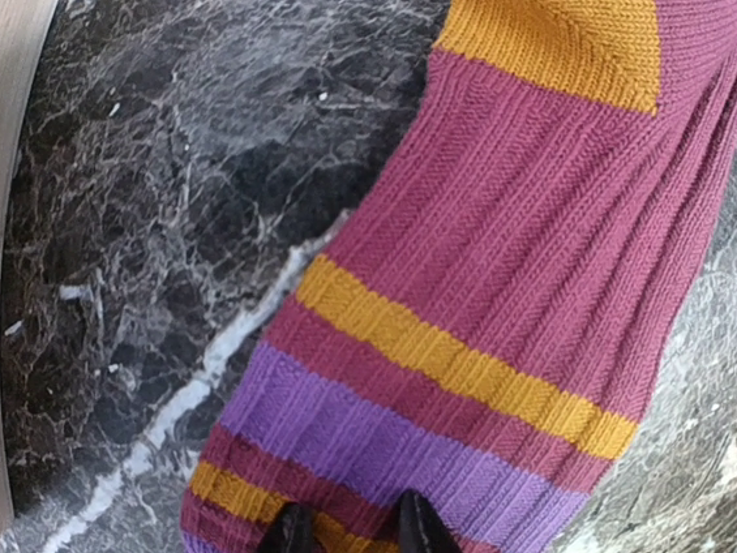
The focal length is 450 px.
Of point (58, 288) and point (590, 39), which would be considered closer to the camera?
point (590, 39)

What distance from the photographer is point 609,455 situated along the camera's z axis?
8.8 cm

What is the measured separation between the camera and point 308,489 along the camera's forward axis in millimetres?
92

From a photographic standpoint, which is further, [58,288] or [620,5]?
[58,288]

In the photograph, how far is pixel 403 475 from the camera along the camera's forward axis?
0.090m

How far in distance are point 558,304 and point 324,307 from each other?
4.8 centimetres

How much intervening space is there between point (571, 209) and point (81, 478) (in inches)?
5.56

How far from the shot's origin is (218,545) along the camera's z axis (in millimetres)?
93

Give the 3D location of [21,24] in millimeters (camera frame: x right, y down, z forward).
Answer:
(-87, -65, 77)

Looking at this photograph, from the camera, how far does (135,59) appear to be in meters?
0.088

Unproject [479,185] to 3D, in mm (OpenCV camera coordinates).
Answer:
(22, -18, 85)

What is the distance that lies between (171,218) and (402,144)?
52 millimetres

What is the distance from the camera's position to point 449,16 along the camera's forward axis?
83 mm

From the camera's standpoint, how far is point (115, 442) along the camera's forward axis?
9.7 cm

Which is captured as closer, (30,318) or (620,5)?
(620,5)

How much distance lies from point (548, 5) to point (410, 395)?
0.083 metres

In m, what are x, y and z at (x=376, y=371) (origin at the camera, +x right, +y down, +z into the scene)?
(0.002, 0.019, 0.090)

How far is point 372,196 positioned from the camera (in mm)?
87

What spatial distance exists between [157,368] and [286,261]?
0.041 m

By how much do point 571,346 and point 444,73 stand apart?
0.203ft

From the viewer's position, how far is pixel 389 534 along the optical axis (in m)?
0.091
